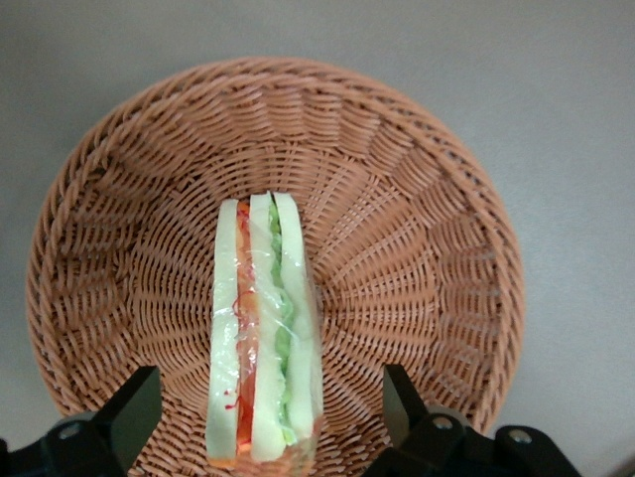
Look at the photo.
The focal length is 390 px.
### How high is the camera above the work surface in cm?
roughly 26.7cm

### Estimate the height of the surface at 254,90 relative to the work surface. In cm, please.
roughly 4.6cm

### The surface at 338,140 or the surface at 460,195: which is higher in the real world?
the surface at 460,195

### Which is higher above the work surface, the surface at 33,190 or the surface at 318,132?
the surface at 318,132

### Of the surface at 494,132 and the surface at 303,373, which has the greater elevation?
the surface at 303,373

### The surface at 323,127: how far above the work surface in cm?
roughly 2.7cm

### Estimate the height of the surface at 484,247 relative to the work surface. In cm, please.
roughly 4.8cm

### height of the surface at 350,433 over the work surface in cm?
roughly 1.9cm

